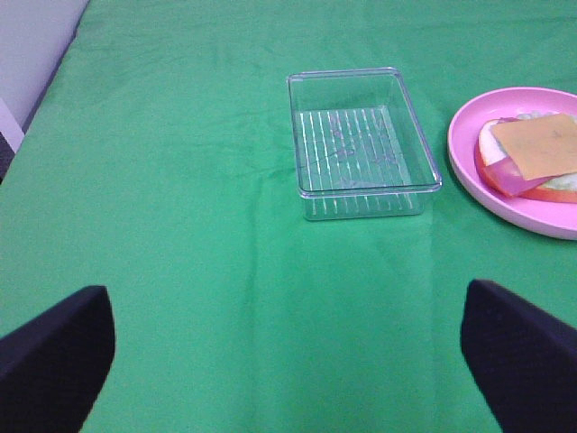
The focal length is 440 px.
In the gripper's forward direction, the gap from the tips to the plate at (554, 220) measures 29.5 cm.
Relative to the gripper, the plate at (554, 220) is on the right.
